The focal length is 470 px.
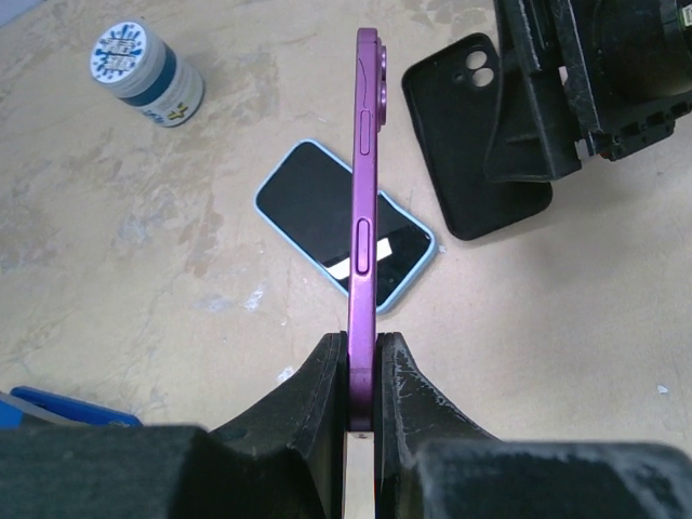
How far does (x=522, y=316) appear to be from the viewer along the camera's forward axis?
300 mm

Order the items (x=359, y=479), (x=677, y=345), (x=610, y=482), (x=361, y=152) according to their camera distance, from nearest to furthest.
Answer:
(x=610, y=482) < (x=361, y=152) < (x=677, y=345) < (x=359, y=479)

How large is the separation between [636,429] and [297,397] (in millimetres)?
260

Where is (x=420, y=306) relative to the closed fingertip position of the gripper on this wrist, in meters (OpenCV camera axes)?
(0.046, 0.007, 0.181)

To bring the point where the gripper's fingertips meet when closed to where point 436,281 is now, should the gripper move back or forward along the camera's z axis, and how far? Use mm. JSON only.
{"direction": "forward", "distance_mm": 180}

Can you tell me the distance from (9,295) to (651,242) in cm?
57.2

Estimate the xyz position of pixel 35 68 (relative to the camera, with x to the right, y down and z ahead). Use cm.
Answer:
(-35.3, -21.8, 56.6)

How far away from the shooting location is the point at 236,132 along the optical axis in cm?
43.0

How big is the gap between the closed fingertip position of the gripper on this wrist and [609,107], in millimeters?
154

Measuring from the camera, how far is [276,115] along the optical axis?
0.418 meters

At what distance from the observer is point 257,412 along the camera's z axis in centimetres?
8.6

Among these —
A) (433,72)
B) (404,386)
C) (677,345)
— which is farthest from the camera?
(433,72)

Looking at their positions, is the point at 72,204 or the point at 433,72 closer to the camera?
the point at 433,72

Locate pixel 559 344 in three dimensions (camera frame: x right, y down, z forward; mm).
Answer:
(138, 55, 287)

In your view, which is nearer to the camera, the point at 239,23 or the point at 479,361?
the point at 479,361

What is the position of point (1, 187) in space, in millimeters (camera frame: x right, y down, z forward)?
(-370, -77, 537)

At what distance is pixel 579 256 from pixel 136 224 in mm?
382

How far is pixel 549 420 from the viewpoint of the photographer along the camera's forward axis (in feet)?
0.918

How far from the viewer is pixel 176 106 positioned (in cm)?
43.8

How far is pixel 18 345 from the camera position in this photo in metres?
0.471

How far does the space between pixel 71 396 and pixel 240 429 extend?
43.2cm

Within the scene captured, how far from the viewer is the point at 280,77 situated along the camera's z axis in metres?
0.426

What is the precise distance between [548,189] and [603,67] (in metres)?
0.123

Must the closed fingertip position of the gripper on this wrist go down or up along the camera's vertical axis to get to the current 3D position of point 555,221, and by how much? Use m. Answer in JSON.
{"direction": "up", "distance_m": 0.053}

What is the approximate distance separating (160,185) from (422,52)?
265mm

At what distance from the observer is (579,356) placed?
281 mm
